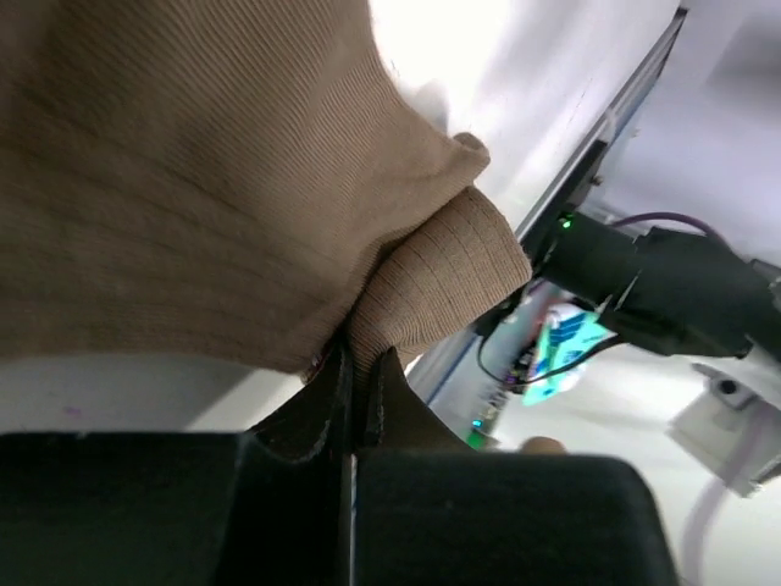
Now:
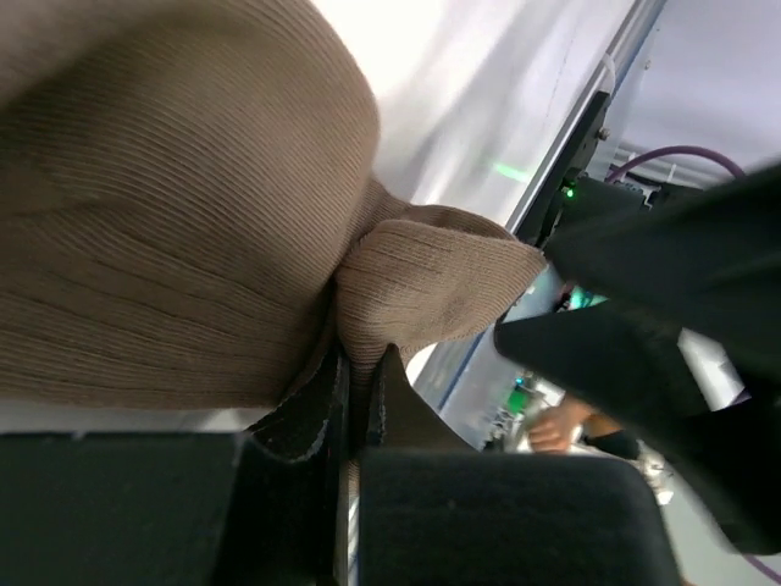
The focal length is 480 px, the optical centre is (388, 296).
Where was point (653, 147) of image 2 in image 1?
[634, 212]
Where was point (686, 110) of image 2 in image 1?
[664, 181]
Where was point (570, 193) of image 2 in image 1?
[567, 224]
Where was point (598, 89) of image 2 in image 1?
[598, 139]
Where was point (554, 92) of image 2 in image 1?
[568, 124]
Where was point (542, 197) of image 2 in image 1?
[541, 223]
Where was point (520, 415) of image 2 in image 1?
hidden
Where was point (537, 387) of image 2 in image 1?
[494, 432]
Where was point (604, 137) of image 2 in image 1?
[597, 183]
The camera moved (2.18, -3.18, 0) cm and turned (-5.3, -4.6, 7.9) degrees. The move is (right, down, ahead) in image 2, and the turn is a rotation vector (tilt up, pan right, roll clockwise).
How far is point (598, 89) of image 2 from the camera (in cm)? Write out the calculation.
Same point in image 1: (598, 139)
Lens distortion: small
Without the rotation = (598, 139) rotated by (5.3, 4.6, -7.9) degrees = (626, 48)
Shift in y = 48 − 89 = -41 px
Pixels from centre = 48 − 296 = -248 px
Depth = (focal length × move down − pixels from centre × move ahead) ÷ shift = (480 × (-3.18) − (-248) × 0) ÷ (-41) = (-1526.4 − 0) ÷ (-41) = -1526.4 ÷ (-41) = 37.2 cm
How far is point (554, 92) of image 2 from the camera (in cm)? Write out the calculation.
Same point in image 1: (568, 124)
Lens distortion: small
Without the rotation = (568, 124) rotated by (5.3, 4.6, -7.9) degrees = (591, 37)
Shift in y = 37 − 92 = -55 px
Pixels from centre = 37 − 296 = -259 px
Depth = (focal length × move down − pixels from centre × move ahead) ÷ shift = (480 × (-3.18) − (-259) × 0) ÷ (-55) = (-1526.4 − 0) ÷ (-55) = -1526.4 ÷ (-55) = 27.8 cm
